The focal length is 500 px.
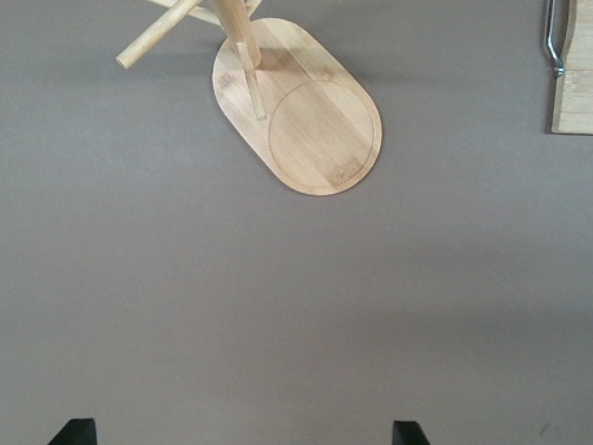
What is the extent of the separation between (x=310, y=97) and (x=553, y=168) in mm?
291

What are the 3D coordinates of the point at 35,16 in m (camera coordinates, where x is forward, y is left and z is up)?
(0.584, 0.303, 0.239)

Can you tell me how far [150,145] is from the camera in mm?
593

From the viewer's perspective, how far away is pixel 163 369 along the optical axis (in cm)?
61.2

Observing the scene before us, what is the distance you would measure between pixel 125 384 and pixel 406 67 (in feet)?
1.676

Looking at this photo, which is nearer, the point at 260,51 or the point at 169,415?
the point at 260,51

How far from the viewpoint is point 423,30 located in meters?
0.583

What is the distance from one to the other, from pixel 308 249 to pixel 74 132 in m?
0.311

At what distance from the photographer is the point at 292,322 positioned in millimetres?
607

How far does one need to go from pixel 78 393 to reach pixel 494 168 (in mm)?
581

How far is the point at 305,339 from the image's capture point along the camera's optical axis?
60.8 centimetres

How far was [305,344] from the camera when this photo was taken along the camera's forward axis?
608 millimetres

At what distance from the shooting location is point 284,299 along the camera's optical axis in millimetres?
605

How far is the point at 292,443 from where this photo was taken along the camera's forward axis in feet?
2.025

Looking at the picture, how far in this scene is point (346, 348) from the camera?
0.608m

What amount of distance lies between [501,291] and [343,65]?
32.5 centimetres

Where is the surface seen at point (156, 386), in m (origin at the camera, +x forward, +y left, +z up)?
(0.613, 0.177, -0.207)

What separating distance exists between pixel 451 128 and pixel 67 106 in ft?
1.473

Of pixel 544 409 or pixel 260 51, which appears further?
pixel 544 409

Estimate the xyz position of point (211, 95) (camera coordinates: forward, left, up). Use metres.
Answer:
(0.589, 0.099, 0.147)
